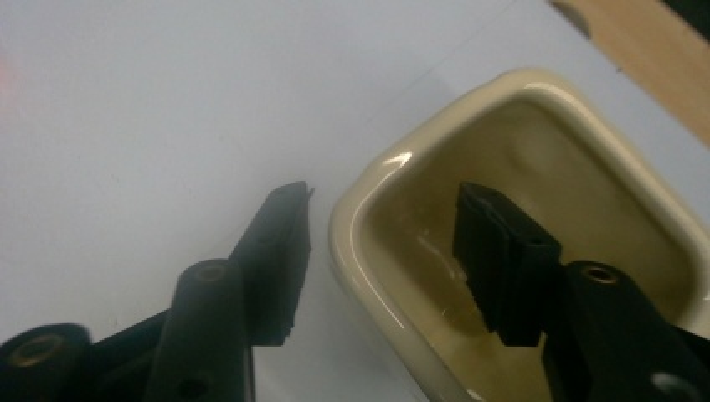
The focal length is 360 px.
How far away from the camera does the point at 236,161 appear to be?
0.196m

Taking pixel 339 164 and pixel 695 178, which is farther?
pixel 695 178

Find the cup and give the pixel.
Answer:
(369,226)

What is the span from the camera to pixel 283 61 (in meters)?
0.212

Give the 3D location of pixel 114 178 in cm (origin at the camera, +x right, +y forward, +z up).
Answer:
(-12.4, 18.7, 1.2)

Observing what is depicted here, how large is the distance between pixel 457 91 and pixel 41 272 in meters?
0.240

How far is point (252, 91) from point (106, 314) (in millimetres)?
135

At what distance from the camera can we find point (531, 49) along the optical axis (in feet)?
0.760

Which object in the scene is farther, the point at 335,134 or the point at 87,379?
the point at 335,134

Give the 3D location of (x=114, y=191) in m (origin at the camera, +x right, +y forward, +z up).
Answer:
(-0.123, 0.185, 0.005)

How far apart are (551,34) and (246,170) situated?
21.3 cm

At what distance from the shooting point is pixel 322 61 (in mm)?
214

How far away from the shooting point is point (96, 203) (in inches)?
7.21

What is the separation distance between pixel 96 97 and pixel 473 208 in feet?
0.678

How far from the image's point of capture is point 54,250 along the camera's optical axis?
0.578 feet

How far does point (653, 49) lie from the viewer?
263 millimetres

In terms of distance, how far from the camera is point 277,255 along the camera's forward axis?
77mm
